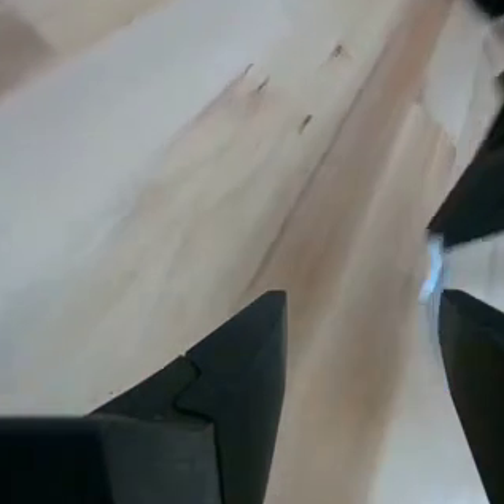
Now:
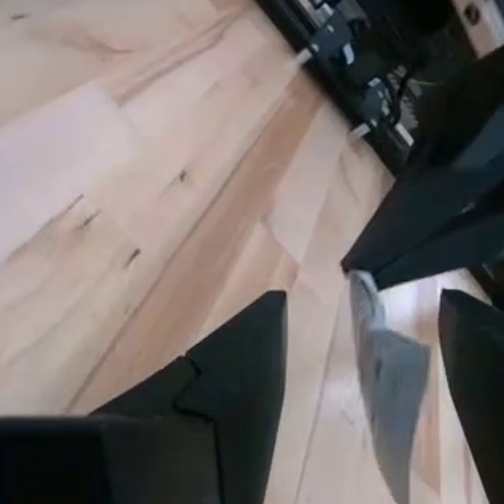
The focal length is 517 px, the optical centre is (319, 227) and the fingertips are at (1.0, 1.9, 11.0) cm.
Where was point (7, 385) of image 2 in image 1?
[217, 226]
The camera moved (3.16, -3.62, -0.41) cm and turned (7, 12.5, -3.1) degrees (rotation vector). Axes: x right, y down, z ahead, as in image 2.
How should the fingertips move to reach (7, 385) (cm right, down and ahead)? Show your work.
Same point in image 1: (217, 226)
Lens distortion: small
With the camera's turn undone = (217, 226) rotated by (-7, -12.5, 3.1) degrees = (90, 283)
Shift in y = 283 - 385 = -102 px
Pixels from centre = 283 - 227 = 56 px
Depth = (focal length · move down - pixels from centre · move ahead) / shift = (517 · (-3.62) - 56 · (-0.41)) / (-102) = (-1871.54 - (-22.96)) / (-102) = -1848.58 / (-102) = 18.1 cm
Right of the camera ≈ -11.1 cm
Down from the camera ≈ 5.6 cm
From the fingertips = (right, down, depth) - fingertips = (-11.1, 5.6, 18.1) - (1.0, 1.9, 11.0) = (-12.1, 3.7, 7.1) cm
Between the fingers? no
